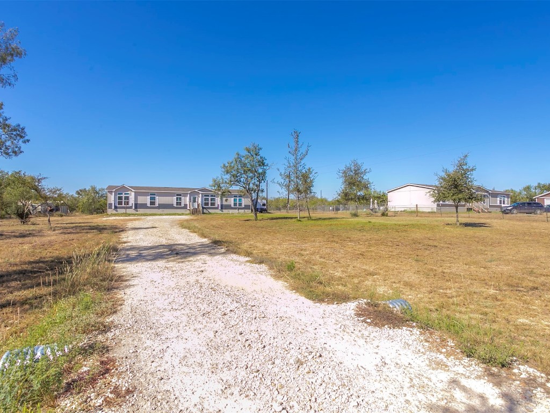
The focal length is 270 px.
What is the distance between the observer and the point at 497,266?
6959mm

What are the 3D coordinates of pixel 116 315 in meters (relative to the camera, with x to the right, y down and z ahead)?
(-2.24, 1.54, 3.91)

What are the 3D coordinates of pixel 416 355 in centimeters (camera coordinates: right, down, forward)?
(145, 153, 277)

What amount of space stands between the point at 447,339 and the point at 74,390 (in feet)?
12.1

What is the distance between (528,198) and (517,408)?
82.8m

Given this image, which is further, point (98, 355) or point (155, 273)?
point (155, 273)

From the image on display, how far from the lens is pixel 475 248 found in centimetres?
987

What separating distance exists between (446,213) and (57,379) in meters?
45.3

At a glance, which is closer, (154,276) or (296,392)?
(296,392)

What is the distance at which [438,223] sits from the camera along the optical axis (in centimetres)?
2065

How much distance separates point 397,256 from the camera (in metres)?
8.50

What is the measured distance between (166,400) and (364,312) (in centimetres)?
276

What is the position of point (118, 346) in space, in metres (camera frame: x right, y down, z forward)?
(-1.70, 1.53, 3.02)

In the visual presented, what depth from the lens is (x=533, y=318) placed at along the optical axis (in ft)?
12.5

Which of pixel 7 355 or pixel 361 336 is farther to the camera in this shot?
pixel 361 336

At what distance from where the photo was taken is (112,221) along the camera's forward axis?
26691 mm

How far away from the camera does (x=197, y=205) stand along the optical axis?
4635 cm

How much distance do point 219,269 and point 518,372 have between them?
553 cm

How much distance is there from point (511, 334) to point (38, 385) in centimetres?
482

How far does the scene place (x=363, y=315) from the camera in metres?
3.79

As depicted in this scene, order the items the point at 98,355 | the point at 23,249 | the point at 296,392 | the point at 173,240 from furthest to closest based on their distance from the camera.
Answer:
the point at 173,240 → the point at 23,249 → the point at 98,355 → the point at 296,392

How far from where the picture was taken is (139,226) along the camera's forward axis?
20.0 m

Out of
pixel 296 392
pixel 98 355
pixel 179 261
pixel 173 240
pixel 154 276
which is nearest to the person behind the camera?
pixel 296 392
